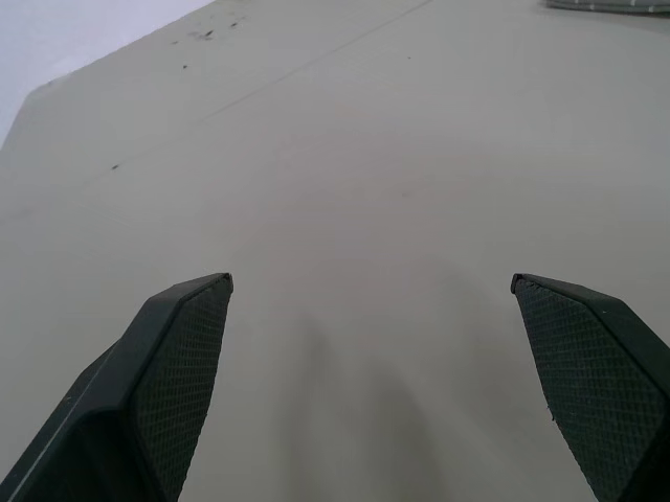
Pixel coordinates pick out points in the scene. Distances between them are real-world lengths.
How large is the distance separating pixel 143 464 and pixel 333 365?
5.8 cm

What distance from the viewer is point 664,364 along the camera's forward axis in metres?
0.061

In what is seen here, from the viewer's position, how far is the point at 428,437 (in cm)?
9.3

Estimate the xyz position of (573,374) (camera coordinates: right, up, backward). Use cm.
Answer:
(4.5, -2.2, -7.6)

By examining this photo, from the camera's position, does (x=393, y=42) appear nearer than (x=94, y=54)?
Yes

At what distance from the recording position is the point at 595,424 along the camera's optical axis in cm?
6.8

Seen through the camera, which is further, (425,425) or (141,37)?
(141,37)

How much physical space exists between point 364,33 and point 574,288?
0.293 metres

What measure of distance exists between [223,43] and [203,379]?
436 millimetres

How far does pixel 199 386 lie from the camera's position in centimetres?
7.9

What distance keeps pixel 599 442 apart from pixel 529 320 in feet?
0.105

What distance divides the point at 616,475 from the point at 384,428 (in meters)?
0.047

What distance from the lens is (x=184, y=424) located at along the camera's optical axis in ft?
0.236

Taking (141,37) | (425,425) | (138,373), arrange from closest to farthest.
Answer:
(138,373), (425,425), (141,37)

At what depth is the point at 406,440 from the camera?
0.095m

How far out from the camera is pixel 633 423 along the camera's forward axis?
62 millimetres

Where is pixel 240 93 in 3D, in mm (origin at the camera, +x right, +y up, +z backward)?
(-71, 124, -317)

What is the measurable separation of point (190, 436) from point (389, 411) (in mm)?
48

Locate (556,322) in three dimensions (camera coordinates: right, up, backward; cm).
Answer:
(4.6, -1.4, -8.4)

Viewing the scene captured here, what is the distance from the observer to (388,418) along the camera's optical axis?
0.100m

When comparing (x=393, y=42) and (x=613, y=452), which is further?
(x=393, y=42)

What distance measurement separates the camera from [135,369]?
0.059 m

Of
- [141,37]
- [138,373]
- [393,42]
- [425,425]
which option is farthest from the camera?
[141,37]
